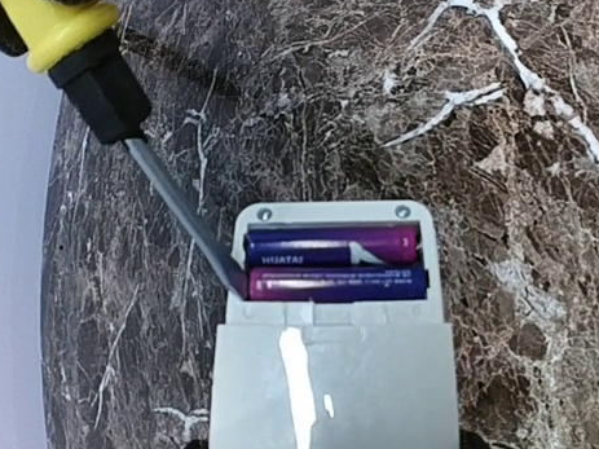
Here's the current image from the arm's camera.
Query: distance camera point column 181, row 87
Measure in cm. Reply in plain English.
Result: Point column 181, row 87 is at a depth of 38.2cm.
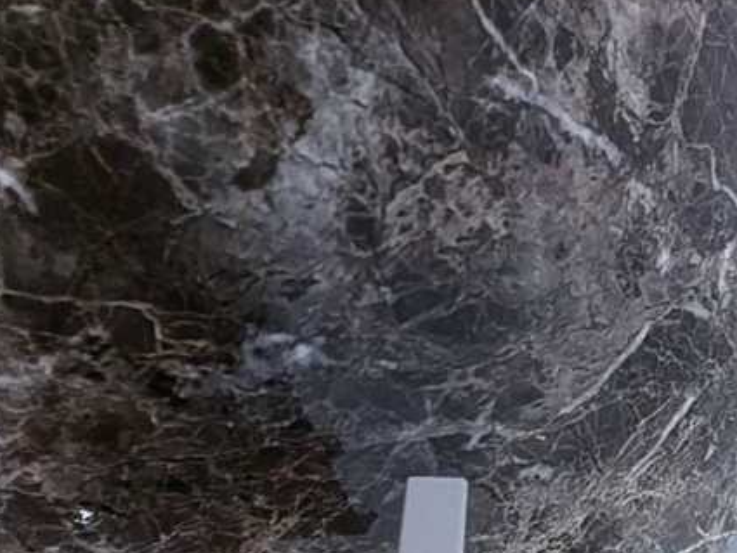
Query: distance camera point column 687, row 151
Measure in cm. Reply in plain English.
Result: Point column 687, row 151 is at a depth of 15.5cm.
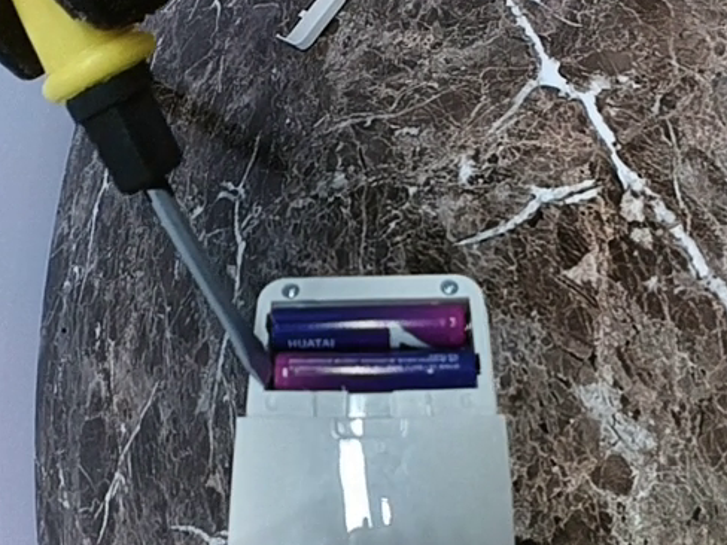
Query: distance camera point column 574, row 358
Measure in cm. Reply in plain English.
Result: Point column 574, row 358 is at a depth of 19.4cm.
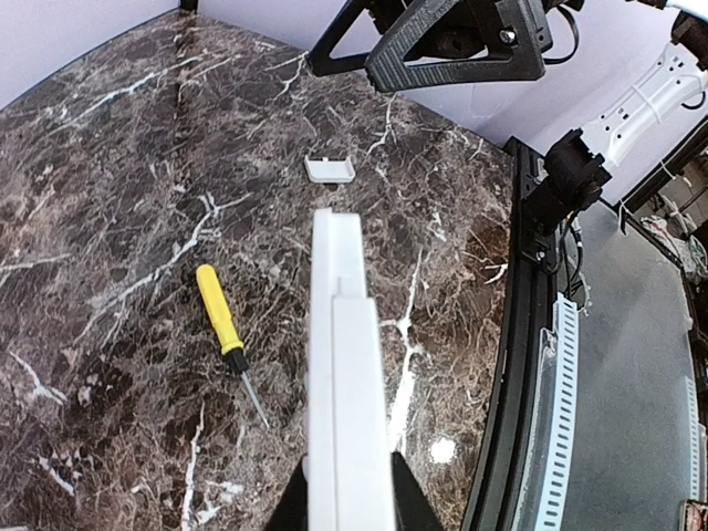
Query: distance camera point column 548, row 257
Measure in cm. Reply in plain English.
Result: Point column 548, row 257 is at a depth of 47.8cm.
